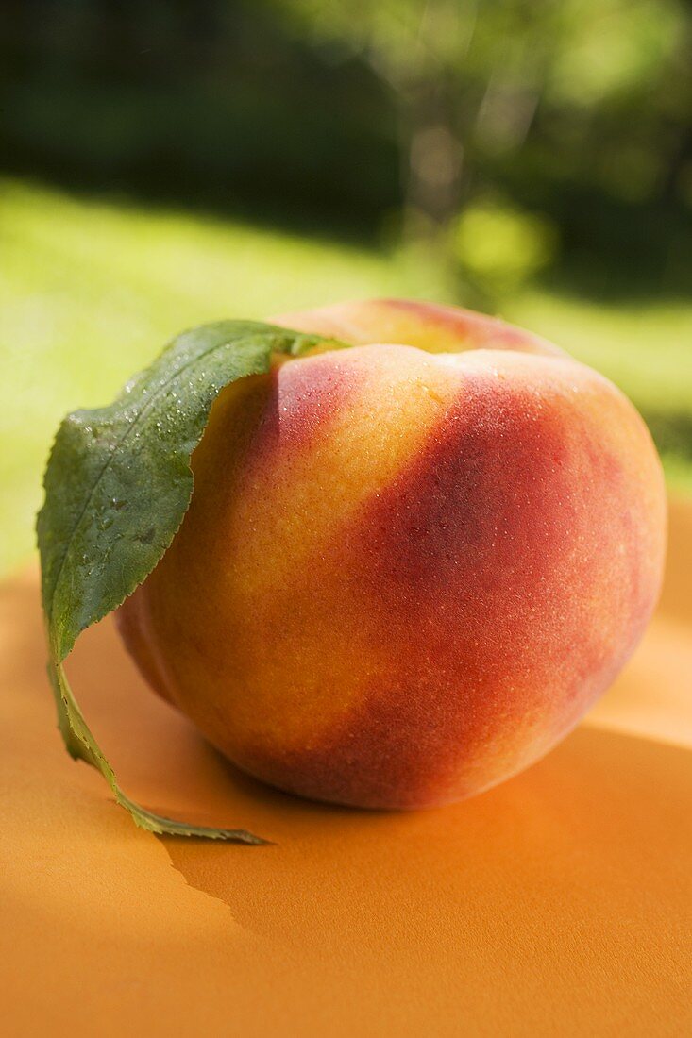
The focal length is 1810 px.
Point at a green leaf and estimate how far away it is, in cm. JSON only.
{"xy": [133, 504], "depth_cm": 24.4}
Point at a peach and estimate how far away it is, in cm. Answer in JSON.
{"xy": [406, 559], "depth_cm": 24.2}
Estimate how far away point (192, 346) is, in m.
0.255
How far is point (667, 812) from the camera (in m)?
0.275
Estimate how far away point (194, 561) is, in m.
0.251
